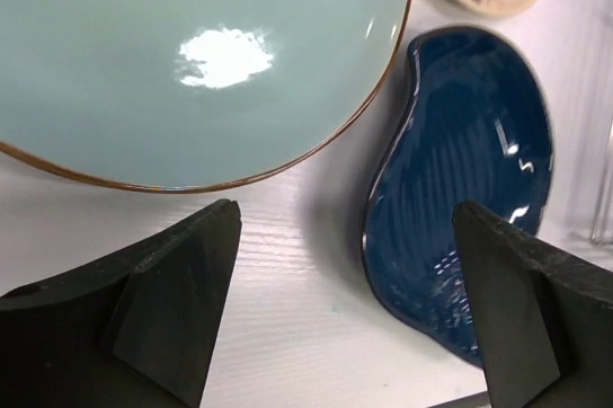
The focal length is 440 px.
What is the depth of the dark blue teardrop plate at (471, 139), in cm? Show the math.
Real span ≈ 16.4 cm
Edge pixels: (422, 330), (500, 38)
Span in the image = sqrt((500 - 422)^2 + (330 - 38)^2) = 302 px
Distance from the camera = focal length * real span / span in the image = 440 * 16.4 / 302 = 23.9 cm
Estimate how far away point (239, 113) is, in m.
0.19
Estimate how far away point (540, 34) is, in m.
0.32
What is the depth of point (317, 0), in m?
0.20
